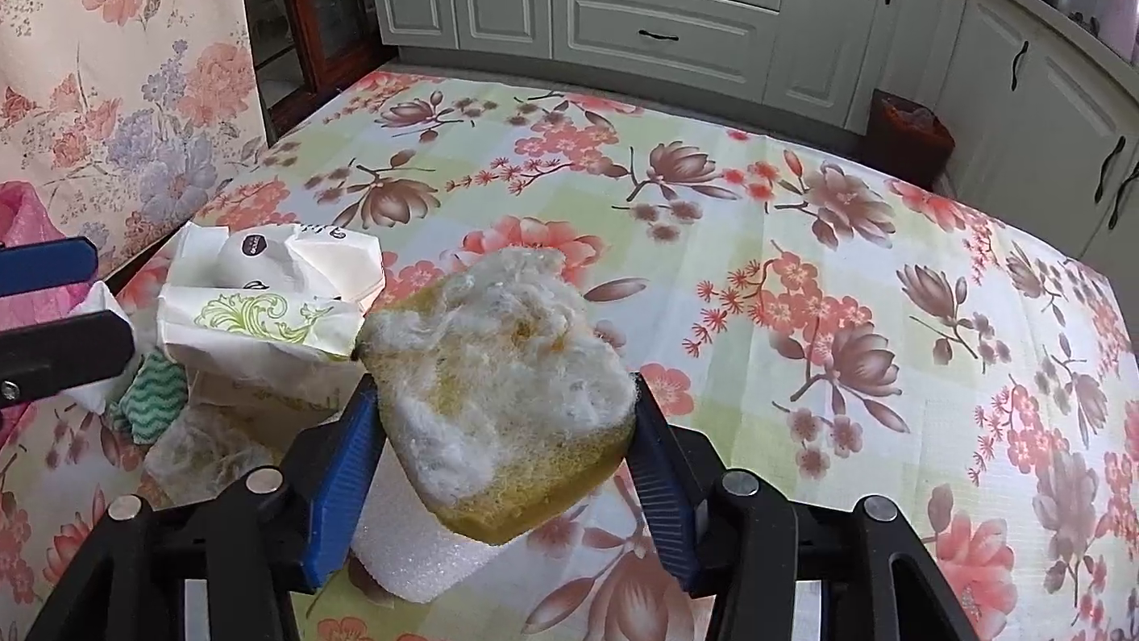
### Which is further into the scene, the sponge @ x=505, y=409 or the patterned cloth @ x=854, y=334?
The patterned cloth

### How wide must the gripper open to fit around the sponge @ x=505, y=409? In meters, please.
0.052 meters

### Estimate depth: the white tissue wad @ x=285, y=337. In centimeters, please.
17.0 centimeters

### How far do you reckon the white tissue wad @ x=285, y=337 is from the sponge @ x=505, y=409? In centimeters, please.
10.5 centimeters

